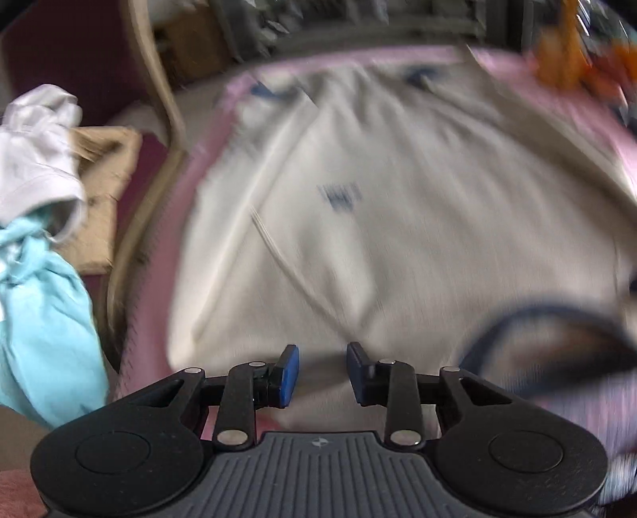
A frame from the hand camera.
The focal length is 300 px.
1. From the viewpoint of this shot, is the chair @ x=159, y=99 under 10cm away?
No.
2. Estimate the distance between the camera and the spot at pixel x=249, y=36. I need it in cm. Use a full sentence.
Measured from the camera, the spot at pixel x=249, y=36 is 152.7cm away.
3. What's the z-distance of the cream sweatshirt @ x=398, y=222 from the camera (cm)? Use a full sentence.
From where the picture was taken, the cream sweatshirt @ x=398, y=222 is about 22.1cm away.
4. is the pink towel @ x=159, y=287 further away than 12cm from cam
Yes.
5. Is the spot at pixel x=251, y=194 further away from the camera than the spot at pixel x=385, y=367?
Yes.
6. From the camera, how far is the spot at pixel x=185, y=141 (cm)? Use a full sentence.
Looking through the camera, the spot at pixel x=185, y=141 is about 37.1cm away.
